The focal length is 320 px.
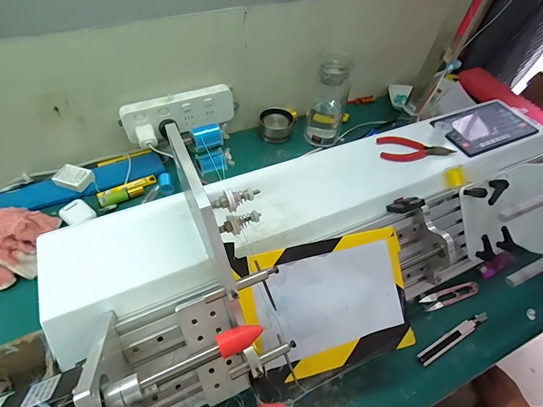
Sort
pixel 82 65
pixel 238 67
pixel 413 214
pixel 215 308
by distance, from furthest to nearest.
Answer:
pixel 238 67 → pixel 82 65 → pixel 413 214 → pixel 215 308

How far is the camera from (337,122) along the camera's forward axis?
0.692m

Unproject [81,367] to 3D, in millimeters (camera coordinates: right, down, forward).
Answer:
(-148, 128, 248)

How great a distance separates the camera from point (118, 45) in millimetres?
503

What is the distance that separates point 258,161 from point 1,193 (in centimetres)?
47.2

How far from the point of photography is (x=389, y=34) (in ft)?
2.534

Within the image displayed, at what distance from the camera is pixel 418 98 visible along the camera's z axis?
2.139ft

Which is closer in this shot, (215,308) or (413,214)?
(215,308)

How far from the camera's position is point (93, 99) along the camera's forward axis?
0.542m

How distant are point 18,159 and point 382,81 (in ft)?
2.693

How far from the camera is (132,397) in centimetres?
24.3

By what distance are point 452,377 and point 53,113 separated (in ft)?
2.394

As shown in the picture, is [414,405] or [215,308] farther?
[414,405]

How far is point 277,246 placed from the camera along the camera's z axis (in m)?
0.407

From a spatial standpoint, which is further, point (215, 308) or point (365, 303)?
point (365, 303)

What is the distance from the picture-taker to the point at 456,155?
20.05 inches

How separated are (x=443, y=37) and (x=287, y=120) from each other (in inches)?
12.68

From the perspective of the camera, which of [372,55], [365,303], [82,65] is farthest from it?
[372,55]

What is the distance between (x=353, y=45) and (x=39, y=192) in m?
0.767

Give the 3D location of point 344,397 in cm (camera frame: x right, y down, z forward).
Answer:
(9.4, 25.1, 41.1)

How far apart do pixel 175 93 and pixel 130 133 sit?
111 mm

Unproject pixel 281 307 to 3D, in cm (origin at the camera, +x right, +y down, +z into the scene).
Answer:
(1.1, 11.8, 35.9)

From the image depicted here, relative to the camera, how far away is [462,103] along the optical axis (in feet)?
2.847
